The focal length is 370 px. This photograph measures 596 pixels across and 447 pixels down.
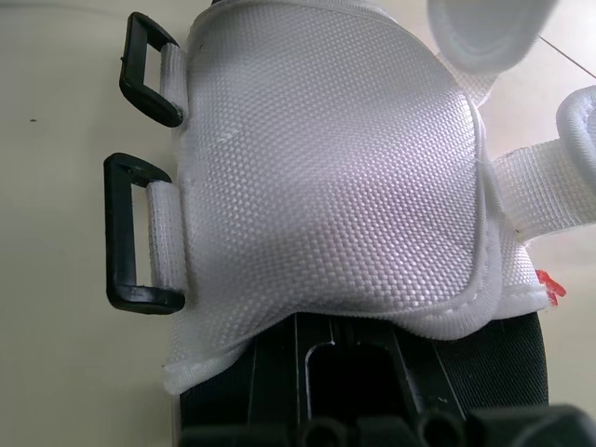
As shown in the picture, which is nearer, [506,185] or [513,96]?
[506,185]

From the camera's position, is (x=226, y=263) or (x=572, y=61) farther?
(x=572, y=61)

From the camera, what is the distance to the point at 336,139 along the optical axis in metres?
0.079

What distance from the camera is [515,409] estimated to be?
0.164 ft

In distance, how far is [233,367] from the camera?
0.231 ft

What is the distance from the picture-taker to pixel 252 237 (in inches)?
2.81

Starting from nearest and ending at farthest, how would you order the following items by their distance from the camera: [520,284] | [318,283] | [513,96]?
[318,283] → [520,284] → [513,96]

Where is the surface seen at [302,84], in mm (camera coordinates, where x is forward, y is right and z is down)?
(86, 2, -33)

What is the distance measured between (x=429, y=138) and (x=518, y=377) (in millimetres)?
63

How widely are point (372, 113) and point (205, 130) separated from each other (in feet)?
0.131

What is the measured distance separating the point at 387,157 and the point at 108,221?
0.059 metres

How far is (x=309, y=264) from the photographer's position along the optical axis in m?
0.065

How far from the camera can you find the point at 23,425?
10.2 centimetres

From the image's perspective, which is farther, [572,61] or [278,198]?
[572,61]

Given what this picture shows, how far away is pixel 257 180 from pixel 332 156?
0.054 ft

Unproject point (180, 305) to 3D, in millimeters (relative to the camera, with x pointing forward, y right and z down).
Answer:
(73, -23, 17)

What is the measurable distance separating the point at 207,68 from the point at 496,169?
0.079 m

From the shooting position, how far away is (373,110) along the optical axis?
0.279 ft

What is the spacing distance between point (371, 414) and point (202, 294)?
0.128ft

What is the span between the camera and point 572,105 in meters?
0.086

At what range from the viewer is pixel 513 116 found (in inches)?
7.58

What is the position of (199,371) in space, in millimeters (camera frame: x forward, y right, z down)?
(73, -19, 30)

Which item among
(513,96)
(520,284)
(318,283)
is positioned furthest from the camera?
(513,96)
